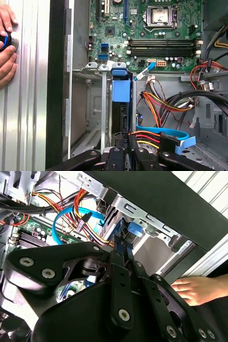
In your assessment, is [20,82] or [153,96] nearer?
[153,96]

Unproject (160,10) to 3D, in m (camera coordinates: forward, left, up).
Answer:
(0.302, -0.101, 0.167)

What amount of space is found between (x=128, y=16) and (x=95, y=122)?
9.81 inches

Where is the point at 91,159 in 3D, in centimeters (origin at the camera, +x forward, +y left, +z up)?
(9.9, 1.6, -5.1)

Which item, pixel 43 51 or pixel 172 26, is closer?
pixel 172 26

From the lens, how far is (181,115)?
0.987 feet

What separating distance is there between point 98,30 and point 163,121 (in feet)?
0.770

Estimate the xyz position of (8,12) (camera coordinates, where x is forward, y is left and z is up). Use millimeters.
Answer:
(331, 251, 177)

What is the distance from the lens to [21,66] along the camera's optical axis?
34.8 cm

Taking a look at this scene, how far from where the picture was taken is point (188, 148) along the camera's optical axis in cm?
26.4

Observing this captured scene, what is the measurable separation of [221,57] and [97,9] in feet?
0.954

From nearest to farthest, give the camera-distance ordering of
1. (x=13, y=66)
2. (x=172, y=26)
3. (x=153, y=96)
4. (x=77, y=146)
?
(x=77, y=146) → (x=153, y=96) → (x=172, y=26) → (x=13, y=66)

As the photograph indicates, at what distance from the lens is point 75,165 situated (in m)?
0.091

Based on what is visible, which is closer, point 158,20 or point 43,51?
point 158,20

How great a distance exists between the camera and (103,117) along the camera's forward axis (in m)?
0.175

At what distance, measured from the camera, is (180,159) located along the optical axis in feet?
0.327

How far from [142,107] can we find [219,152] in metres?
0.153

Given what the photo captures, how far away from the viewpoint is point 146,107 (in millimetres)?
314

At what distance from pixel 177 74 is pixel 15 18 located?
0.408m

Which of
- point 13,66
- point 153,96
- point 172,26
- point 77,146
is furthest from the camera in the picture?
point 13,66

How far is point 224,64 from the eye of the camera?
30.2 centimetres

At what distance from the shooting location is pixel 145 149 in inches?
4.55

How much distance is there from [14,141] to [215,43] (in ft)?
1.653
